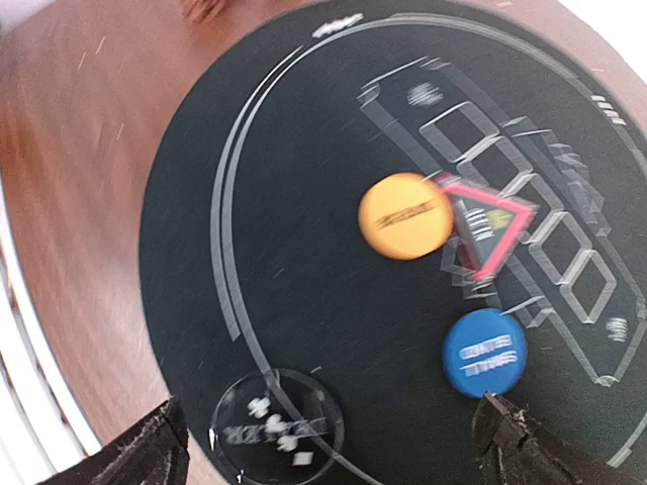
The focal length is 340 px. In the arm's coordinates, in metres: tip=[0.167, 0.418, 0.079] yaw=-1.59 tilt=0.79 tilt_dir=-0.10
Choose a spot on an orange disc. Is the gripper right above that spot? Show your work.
Orange disc: pixel (405, 211)
Going straight down, the gripper lands at: (323, 403)
Gap right in the picture ≈ 0.047 m
Gap up in the picture ≈ 0.101 m
Picture right, in the arm's axes = (cos(yaw), sin(yaw)) = (cos(-1.59), sin(-1.59)) = (-0.019, -1.000)
Picture up, in the arm's axes = (-sin(yaw), cos(yaw)) = (1.000, -0.019)
Move = gap right × picture right + gap up × picture up = 0.047 × (-0.019, -1.000) + 0.101 × (1.000, -0.019) = (0.100, -0.049) m
Goal = tip + move = (0.167, 0.418) + (0.100, -0.049) = (0.267, 0.369) m
Length of the move = √(0.100² + (-0.049)²) = 0.111 m
Lined up (within 0.02 m)? 0.111 ≥ 0.02, so no
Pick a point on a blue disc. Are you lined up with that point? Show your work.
Blue disc: pixel (483, 353)
Going straight down, the gripper lands at: (323, 403)
Gap right in the picture ≈ 0.087 m
Gap up in the picture ≈ 0.021 m
Picture right, in the arm's axes = (cos(yaw), sin(yaw)) = (cos(-1.59), sin(-1.59)) = (-0.019, -1.000)
Picture up, in the arm's axes = (-sin(yaw), cos(yaw)) = (1.000, -0.019)
Move = gap right × picture right + gap up × picture up = 0.087 × (-0.019, -1.000) + 0.021 × (1.000, -0.019) = (0.019, -0.087) m
Goal = tip + move = (0.167, 0.418) + (0.019, -0.087) = (0.186, 0.331) m
Length of the move = √(0.019² + (-0.087)²) = 0.089 m
Lined up (within 0.02 m)? 0.089 ≥ 0.02, so no
